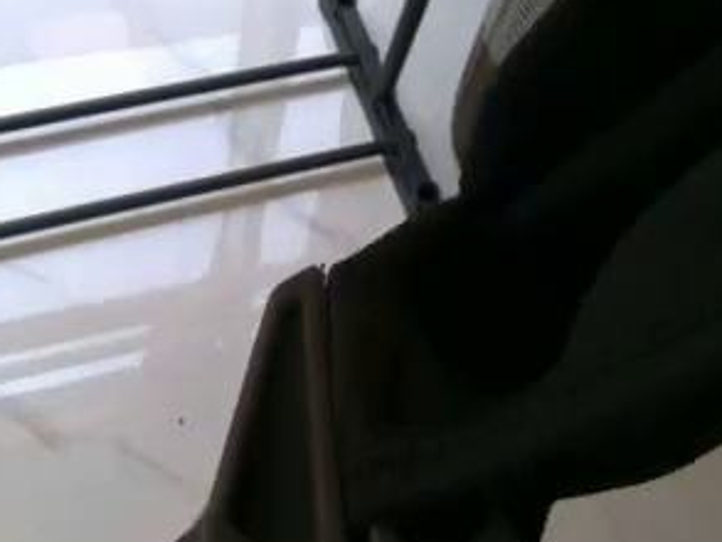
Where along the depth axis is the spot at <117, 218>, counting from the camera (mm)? around 897 mm
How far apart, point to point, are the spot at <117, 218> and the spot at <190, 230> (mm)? around 85 mm
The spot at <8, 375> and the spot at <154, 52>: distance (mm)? around 447 mm
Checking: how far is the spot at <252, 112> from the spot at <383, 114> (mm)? around 161 mm
